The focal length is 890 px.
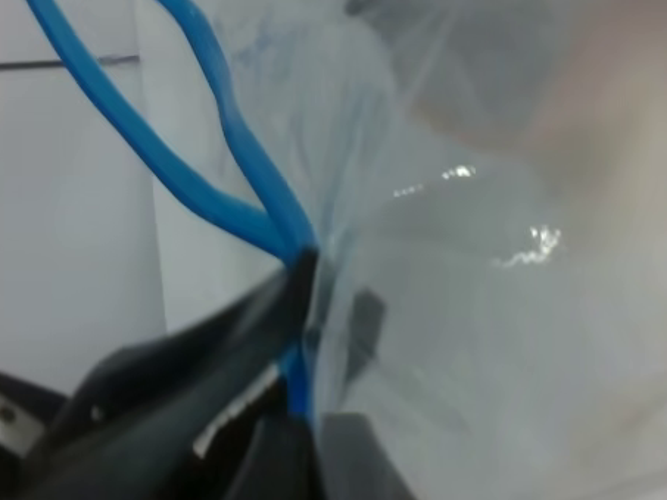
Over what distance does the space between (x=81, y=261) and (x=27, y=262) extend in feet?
0.174

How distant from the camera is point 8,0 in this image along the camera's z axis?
81.6 cm

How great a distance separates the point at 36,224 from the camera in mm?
874

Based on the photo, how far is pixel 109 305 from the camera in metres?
0.922

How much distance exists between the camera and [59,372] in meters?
0.918

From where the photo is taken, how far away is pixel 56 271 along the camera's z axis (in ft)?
2.926

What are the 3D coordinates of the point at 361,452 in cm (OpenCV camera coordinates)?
(0.3, 2.3, 10.4)

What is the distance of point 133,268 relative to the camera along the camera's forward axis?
92.3cm

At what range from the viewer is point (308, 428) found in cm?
11.0

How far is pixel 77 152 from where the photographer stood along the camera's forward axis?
0.878 m

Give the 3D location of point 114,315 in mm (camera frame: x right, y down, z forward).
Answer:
(-229, 68, 926)

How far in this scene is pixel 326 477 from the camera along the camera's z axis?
99 mm

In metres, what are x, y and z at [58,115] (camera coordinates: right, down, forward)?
(-0.267, -0.131, 0.862)
